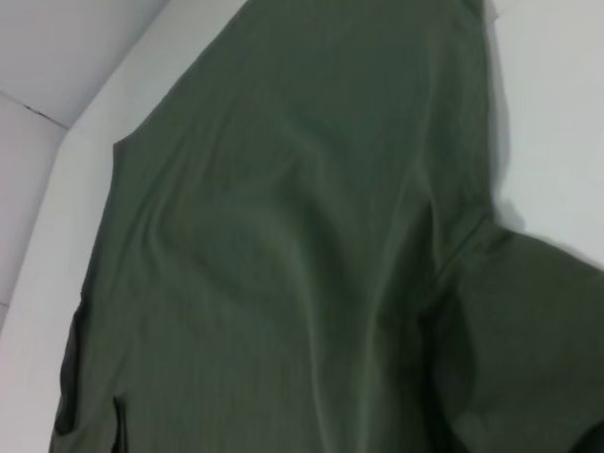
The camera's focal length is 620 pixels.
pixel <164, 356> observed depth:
47.4 cm.
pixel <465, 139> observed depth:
31.1 cm.
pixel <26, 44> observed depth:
103.5 cm.
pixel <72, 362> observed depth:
61.2 cm.
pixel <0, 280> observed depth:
100.7 cm.
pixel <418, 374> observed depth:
26.6 cm.
